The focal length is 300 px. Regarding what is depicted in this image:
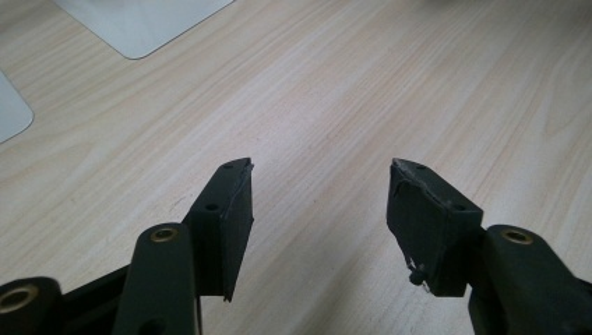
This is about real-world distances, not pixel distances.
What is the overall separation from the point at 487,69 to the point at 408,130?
0.07 meters

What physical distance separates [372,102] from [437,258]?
11.1 centimetres

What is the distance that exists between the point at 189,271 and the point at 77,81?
172mm

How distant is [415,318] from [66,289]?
137mm

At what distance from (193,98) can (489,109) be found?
16.5 cm

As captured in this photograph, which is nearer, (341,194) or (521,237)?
(521,237)

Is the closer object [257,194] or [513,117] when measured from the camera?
[257,194]

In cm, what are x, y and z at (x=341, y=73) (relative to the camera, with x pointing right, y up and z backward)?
(2.7, 5.6, -17.9)

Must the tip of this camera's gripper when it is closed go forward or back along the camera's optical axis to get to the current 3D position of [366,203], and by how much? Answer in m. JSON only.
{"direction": "forward", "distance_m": 0.025}

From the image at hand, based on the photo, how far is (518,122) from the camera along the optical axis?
0.536 ft

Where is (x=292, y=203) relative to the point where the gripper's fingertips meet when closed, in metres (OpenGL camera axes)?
(-0.011, -0.009, -0.025)

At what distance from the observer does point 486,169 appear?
0.489 ft

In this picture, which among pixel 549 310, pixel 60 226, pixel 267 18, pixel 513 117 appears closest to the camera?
pixel 549 310

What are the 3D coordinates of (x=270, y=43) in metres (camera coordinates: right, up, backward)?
(-0.016, 0.078, -0.191)

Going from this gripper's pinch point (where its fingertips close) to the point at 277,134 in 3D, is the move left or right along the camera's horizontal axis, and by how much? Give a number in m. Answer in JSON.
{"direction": "left", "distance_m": 0.019}

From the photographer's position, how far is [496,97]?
17.2cm

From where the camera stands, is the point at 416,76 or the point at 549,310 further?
the point at 416,76

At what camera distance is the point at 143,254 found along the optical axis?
0.200ft

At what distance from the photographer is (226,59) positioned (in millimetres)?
184

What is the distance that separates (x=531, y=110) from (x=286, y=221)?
0.15m

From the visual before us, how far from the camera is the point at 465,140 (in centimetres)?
15.7

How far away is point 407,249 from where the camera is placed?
0.09 metres

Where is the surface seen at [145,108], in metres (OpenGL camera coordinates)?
(-0.082, 0.033, -0.165)

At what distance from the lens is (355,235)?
0.13m

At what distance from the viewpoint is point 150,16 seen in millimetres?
203

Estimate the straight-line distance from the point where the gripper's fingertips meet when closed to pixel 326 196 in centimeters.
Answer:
2.8

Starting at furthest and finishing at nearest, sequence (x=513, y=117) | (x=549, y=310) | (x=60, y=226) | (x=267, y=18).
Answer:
(x=267, y=18)
(x=513, y=117)
(x=60, y=226)
(x=549, y=310)
